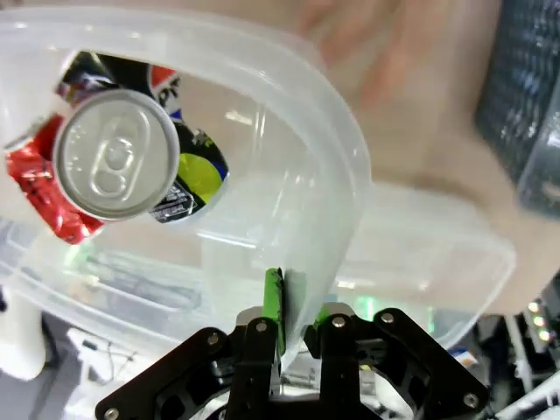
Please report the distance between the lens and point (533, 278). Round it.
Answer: roughly 40 cm
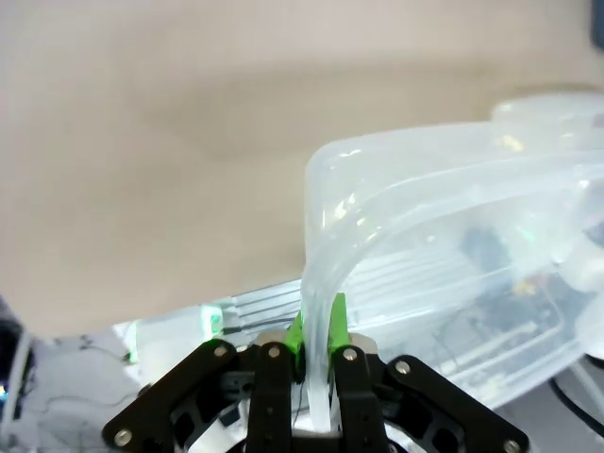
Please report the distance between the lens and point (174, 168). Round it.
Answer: roughly 31 cm
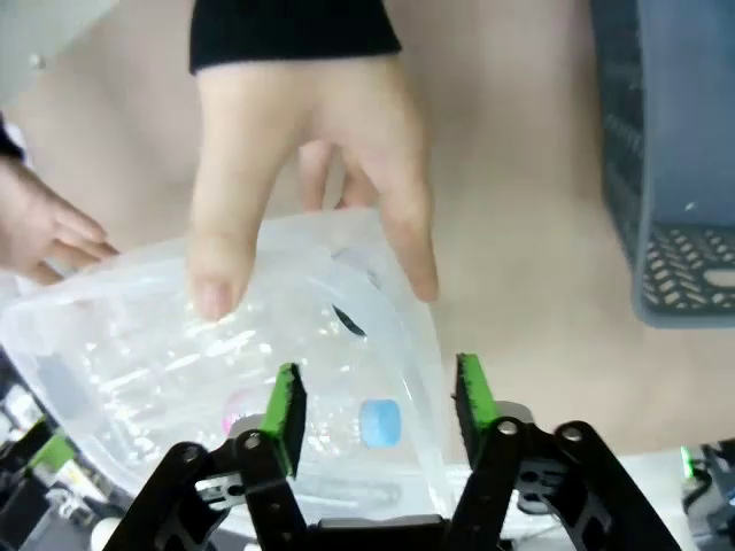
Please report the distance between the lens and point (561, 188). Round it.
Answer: roughly 28 cm
